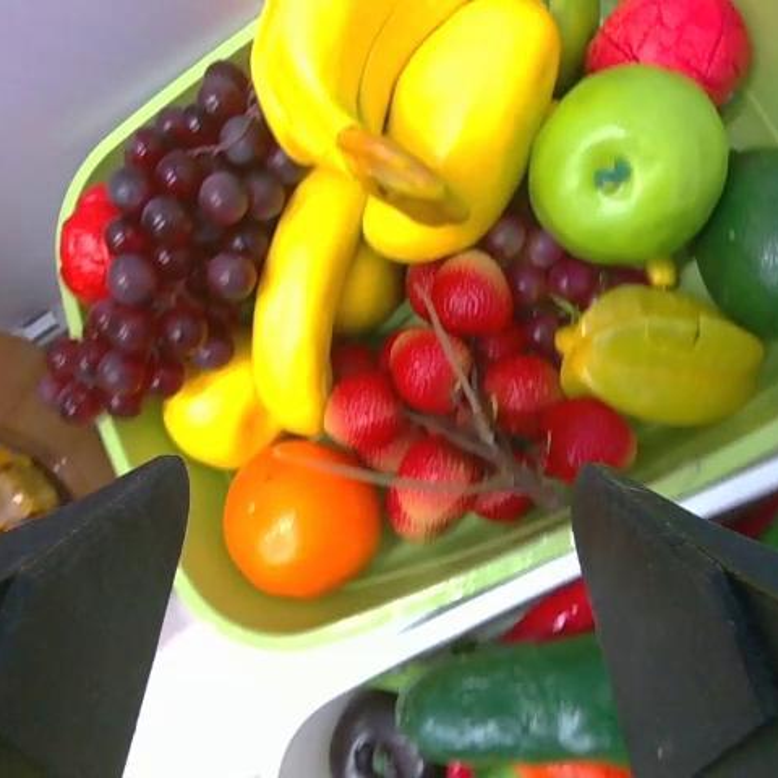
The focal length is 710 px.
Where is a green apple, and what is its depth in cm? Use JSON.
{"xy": [628, 153], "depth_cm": 25.9}
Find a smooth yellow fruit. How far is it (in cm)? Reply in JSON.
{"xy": [475, 81], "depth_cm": 28.0}
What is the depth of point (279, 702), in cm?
38.4
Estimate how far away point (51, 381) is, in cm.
33.3
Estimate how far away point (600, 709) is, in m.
0.243
